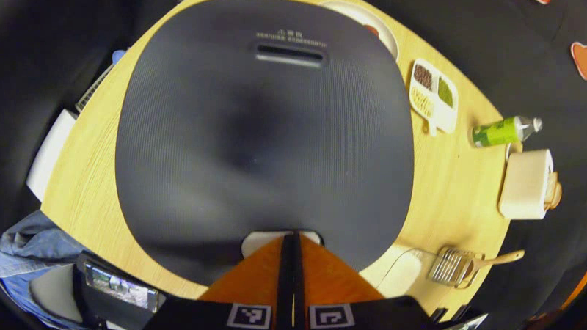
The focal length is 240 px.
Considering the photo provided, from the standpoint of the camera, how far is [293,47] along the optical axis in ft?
0.463

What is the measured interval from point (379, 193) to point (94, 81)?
3.393ft

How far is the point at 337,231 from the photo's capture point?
0.501 ft

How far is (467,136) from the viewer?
0.471 meters

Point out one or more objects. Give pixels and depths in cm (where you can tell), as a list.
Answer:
- white dish (403, 270): 38.7 cm
- wooden table (455, 193): 44.6 cm
- plate (363, 17): 41.2 cm
- green bottle (502, 130)
- rice cooker (264, 127): 13.9 cm
- wooden spoon (497, 260)

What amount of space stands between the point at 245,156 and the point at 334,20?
0.137 meters

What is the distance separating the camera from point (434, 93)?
1.407ft

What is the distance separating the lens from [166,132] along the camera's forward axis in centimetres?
12.5

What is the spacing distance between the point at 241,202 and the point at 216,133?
50 mm

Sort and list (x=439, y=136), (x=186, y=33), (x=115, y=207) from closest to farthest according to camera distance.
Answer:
(x=186, y=33) → (x=115, y=207) → (x=439, y=136)

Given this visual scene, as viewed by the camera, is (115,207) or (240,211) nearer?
(240,211)

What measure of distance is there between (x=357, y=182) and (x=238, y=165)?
7.9 cm

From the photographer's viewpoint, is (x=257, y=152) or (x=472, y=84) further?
(x=472, y=84)

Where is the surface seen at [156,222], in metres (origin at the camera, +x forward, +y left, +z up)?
(0.126, 0.085, -0.043)

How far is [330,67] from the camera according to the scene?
0.485 ft

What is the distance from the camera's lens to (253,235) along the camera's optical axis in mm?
140

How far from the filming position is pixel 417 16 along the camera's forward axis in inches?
16.61

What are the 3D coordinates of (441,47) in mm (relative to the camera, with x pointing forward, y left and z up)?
(465, -407, 347)
